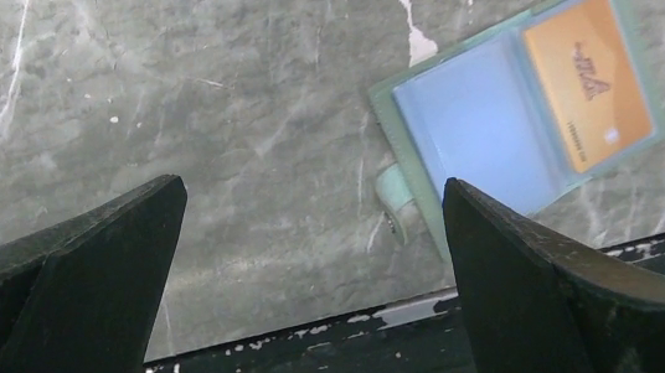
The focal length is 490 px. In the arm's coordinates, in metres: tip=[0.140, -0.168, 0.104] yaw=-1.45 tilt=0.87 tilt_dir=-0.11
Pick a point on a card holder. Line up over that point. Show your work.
Card holder: at (475, 130)
Going straight down, the gripper lands at: (286, 164)
Gap right in the picture ~ 0.097 m
Gap up in the picture ~ 0.016 m
Picture right, in the arm's axes = (cos(yaw), sin(yaw)) = (cos(-1.45), sin(-1.45)) = (0.121, -0.993)
Picture up, in the arm's axes = (-sin(yaw), cos(yaw)) = (0.993, 0.121)
Move = gap right * picture right + gap up * picture up = 0.097 * (0.121, -0.993) + 0.016 * (0.993, 0.121) = (0.028, -0.094) m
Goal = tip + move = (0.140, -0.168) + (0.028, -0.094) = (0.168, -0.262) m
Distance to move = sqrt(0.028**2 + (-0.094)**2) = 0.098 m
Lined up before the move (within 0.02 m)? 0.098 >= 0.02, so no
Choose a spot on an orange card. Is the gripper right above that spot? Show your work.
Orange card: at (587, 79)
Going straight down, the gripper lands at: (286, 164)
Gap right in the picture ~ 0.162 m
Gap up in the picture ~ 0.044 m
Picture right, in the arm's axes = (cos(yaw), sin(yaw)) = (cos(-1.45), sin(-1.45)) = (0.121, -0.993)
Picture up, in the arm's axes = (-sin(yaw), cos(yaw)) = (0.993, 0.121)
Move = gap right * picture right + gap up * picture up = 0.162 * (0.121, -0.993) + 0.044 * (0.993, 0.121) = (0.063, -0.156) m
Goal = tip + move = (0.140, -0.168) + (0.063, -0.156) = (0.203, -0.324) m
Distance to move = sqrt(0.063**2 + (-0.156)**2) = 0.168 m
Lined up (within 0.02 m)? 0.168 >= 0.02, so no
